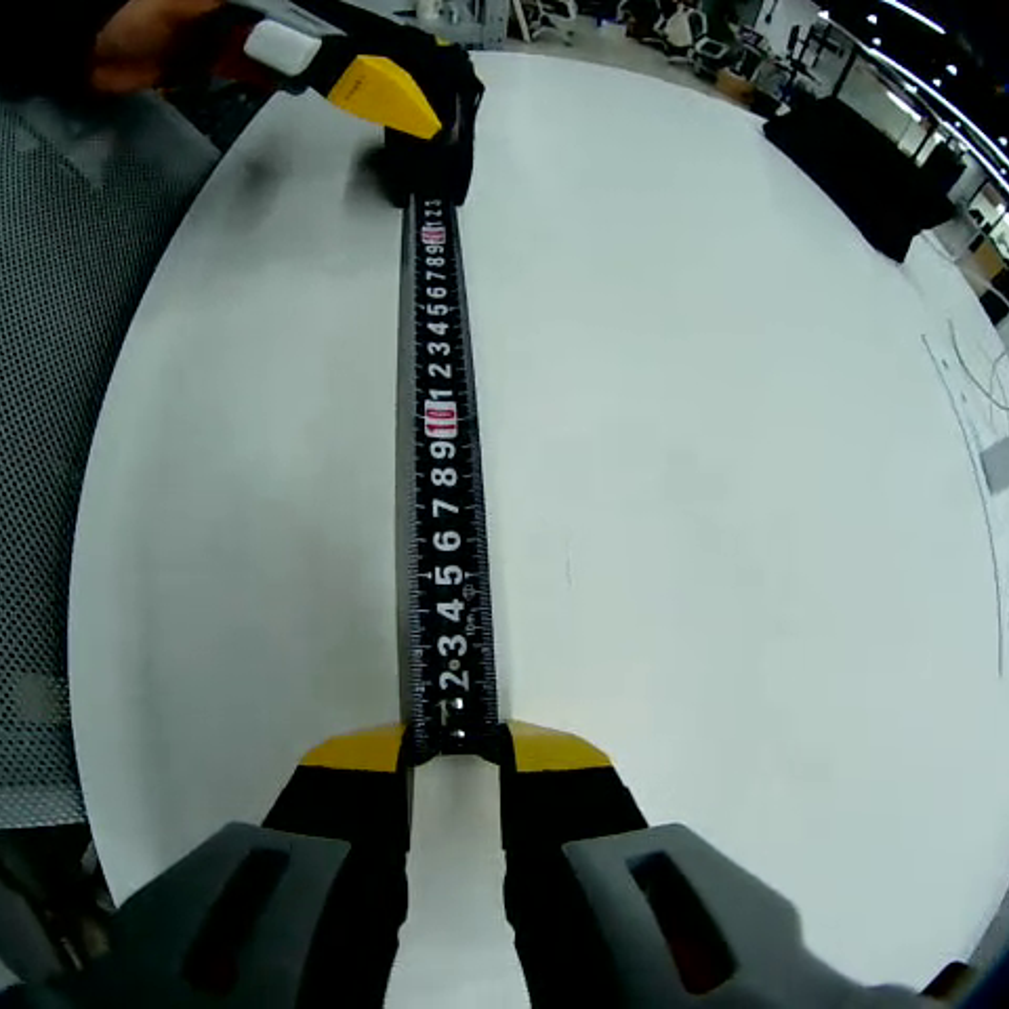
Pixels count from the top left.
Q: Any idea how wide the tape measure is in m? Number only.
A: 0.023
